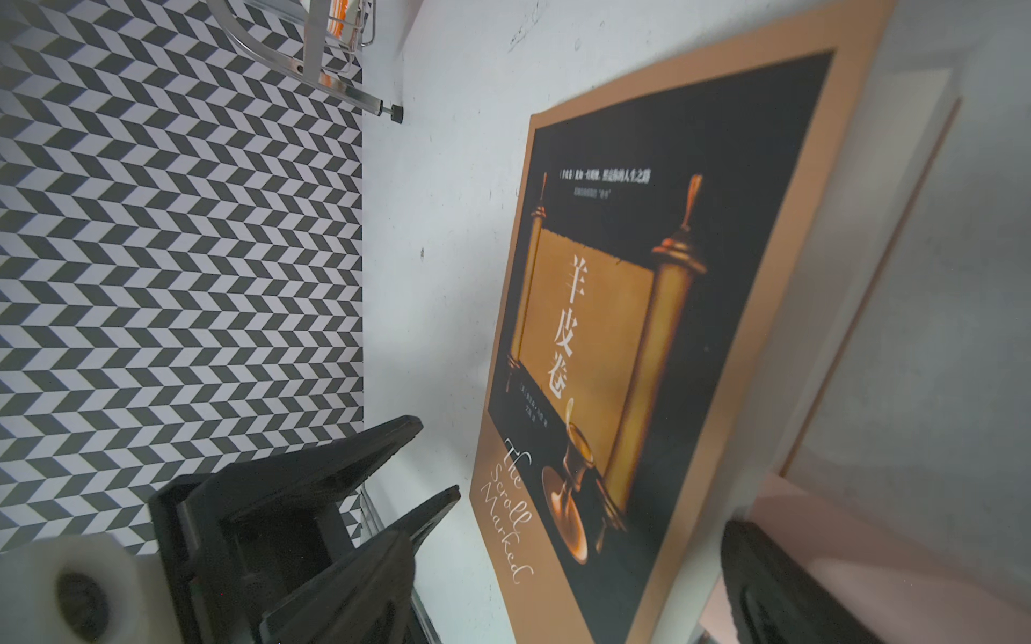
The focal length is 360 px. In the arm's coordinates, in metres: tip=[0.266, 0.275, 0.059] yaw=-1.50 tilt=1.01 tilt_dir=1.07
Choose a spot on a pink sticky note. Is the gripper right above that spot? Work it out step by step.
Pink sticky note: at (825, 535)
Going straight down, the gripper lands at: (606, 504)
Gap right in the picture ≈ 0.049 m
Gap up in the picture ≈ 0.005 m (measured parallel to the ground, though from here the point appears below the landing spot)
Picture right, in the arm's axes = (cos(yaw), sin(yaw)) = (cos(-1.50), sin(-1.50)) = (0.071, -0.997)
Picture up, in the arm's axes = (-sin(yaw), cos(yaw)) = (0.997, 0.071)
Move = gap right * picture right + gap up * picture up = 0.049 * (0.071, -0.997) + 0.005 * (0.997, 0.071) = (0.008, -0.048) m
Target = tip + move = (0.266, 0.275) + (0.008, -0.048) = (0.274, 0.227) m
Length of the move = sqrt(0.008^2 + (-0.048)^2) = 0.049 m
Lined up (within 0.02 m)? 0.049 >= 0.02, so no
